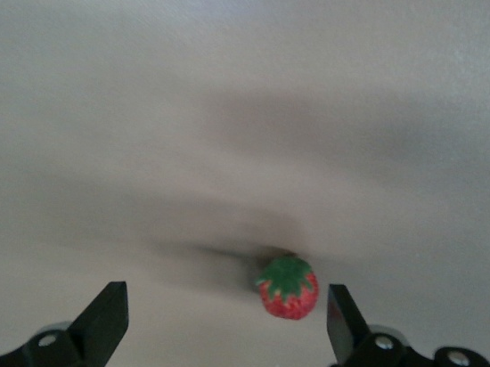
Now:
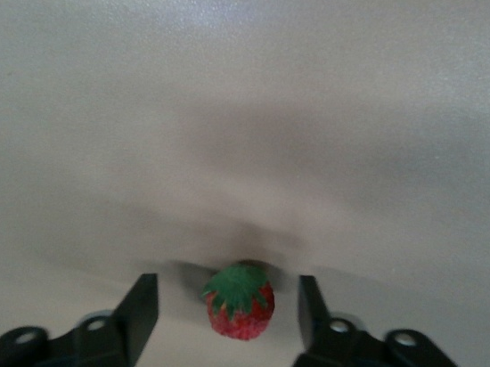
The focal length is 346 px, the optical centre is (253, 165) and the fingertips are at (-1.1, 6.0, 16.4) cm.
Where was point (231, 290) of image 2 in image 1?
[284, 279]
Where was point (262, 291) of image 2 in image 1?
[309, 279]
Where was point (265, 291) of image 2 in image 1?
[311, 278]
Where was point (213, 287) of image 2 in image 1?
[267, 276]
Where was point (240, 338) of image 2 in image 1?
[292, 318]
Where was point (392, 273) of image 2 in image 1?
[416, 257]
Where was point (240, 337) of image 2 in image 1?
[292, 317]
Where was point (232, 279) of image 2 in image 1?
[284, 269]
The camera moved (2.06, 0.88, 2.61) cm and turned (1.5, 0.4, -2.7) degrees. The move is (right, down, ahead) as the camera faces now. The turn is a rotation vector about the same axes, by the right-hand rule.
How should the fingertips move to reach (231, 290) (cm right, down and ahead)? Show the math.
Same point in image 1: (284, 279)
Lens distortion: small
With the camera's turn undone = (284, 279) rotated by (-1.5, -0.4, 2.7) degrees = (276, 290)
Parallax in x = 276 - 231 = 45 px
Pixels from centre = 276 - 253 = 23 px
Depth = (focal length × move right - pixels from centre × move ahead) / parallax = (346 × 2.06 - 23 × 2.61) / 45 = (712.76 - 60.03) / 45 = 652.73 / 45 = 14.5 cm
Right of the camera = (x - centre x) × depth / focal length = (231 - 253) × 14.5 / 346 = -0.9 cm
Down from the camera = (y - centre y) × depth / focal length = (290 - 165) × 14.5 / 346 = 5.2 cm
Offset = (right, down, depth) - fingertips = (-0.9, 5.2, 14.5) - (-1.1, 6.0, 16.4) = (0.2, -0.8, -1.9) cm
Between the fingers? yes
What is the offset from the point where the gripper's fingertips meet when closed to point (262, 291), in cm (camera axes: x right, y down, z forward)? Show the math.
Same point in image 1: (309, 279)
Lens distortion: small
With the camera's turn undone = (309, 279) rotated by (-1.5, -0.4, 2.7) degrees = (301, 291)
Parallax in x = 301 - 262 = 39 px
Pixels from centre = 301 - 253 = 48 px
Depth = (focal length × move right - pixels from centre × move ahead) / parallax = (346 × 2.06 - 48 × 2.61) / 39 = (712.76 - 125.28) / 39 = 587.48 / 39 = 15.1 cm
Right of the camera = (x - centre x) × depth / focal length = (262 - 253) × 15.1 / 346 = 0.4 cm
Down from the camera = (y - centre y) × depth / focal length = (291 - 165) × 15.1 / 346 = 5.5 cm
Offset = (right, down, depth) - fingertips = (0.4, 5.5, 15.1) - (-1.1, 6.0, 16.4) = (1.5, -0.5, -1.3) cm
Between the fingers? yes
